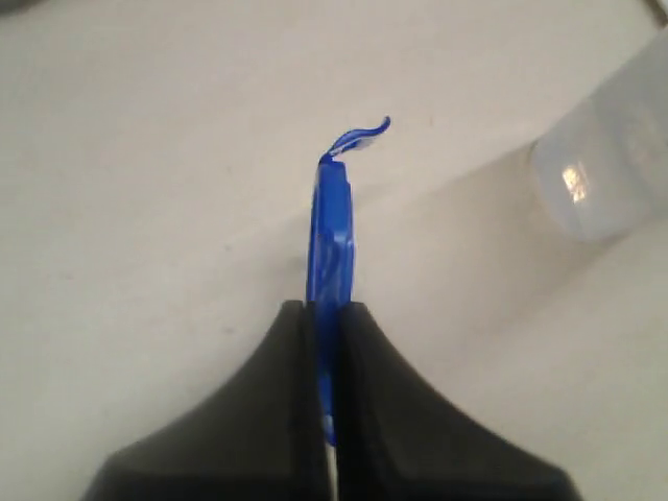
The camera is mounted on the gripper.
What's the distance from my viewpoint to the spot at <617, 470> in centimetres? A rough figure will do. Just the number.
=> 24
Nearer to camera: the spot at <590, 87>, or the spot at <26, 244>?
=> spot at <26, 244>
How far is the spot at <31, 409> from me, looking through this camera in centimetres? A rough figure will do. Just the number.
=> 21
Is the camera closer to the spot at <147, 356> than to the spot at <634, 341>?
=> Yes.
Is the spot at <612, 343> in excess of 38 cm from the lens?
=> No.
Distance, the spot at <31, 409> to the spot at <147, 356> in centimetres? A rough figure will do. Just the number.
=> 5
